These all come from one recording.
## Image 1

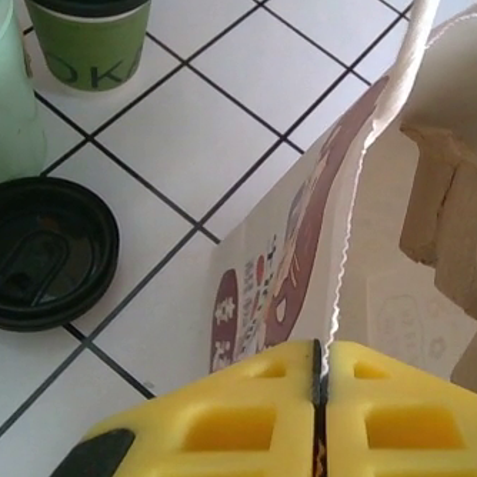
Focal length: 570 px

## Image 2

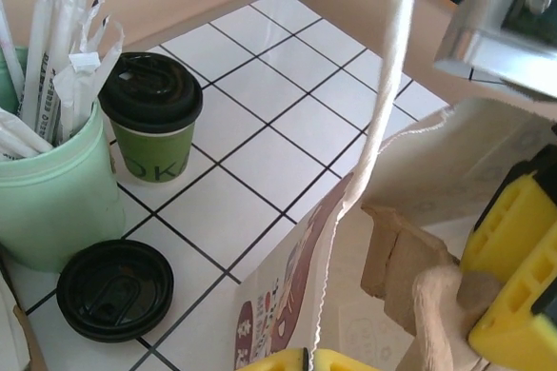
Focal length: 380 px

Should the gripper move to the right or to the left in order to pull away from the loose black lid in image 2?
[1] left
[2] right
[2]

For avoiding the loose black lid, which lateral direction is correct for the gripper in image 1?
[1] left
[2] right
[2]

